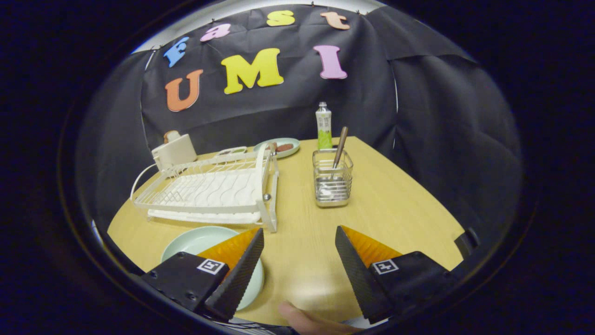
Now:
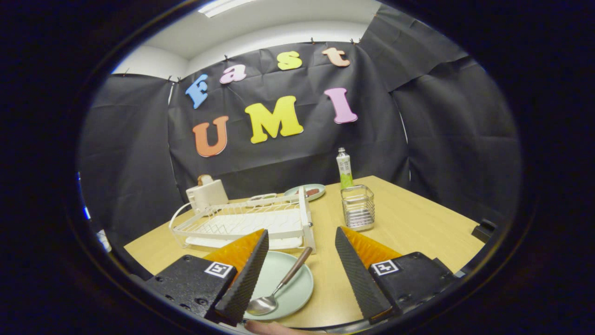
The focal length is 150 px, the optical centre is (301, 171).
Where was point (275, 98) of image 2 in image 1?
[256, 50]
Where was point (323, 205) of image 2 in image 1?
[294, 165]
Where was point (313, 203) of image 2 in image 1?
[283, 161]
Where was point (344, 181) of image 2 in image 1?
[321, 139]
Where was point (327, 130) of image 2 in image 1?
[310, 84]
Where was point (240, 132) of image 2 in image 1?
[214, 83]
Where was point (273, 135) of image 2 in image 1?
[249, 85]
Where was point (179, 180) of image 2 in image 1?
[150, 139]
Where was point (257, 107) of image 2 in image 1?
[235, 59]
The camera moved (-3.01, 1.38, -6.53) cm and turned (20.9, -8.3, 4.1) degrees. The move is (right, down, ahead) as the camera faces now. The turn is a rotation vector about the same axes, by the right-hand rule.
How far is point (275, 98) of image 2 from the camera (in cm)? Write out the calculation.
Match in image 1: (256, 50)
Lens distortion: too large to triangulate
Estimated depth ≈ 87.5 cm
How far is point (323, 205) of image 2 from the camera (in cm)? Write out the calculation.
Match in image 1: (294, 165)
Lens distortion: too large to triangulate
Estimated depth ≈ 53.3 cm
